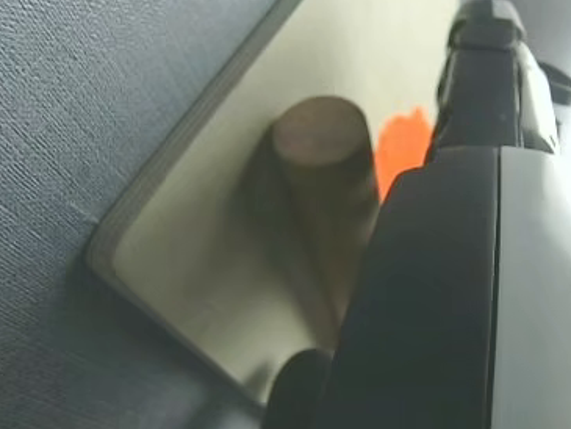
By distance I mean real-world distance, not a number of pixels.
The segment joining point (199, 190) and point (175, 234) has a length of 1 centimetre.
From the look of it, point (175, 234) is 13 centimetres from the camera.
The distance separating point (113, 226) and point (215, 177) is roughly 3 centimetres.
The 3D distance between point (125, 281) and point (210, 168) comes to 3 centimetres.
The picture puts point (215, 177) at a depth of 13 centimetres.
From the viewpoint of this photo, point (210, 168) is 13 centimetres away.
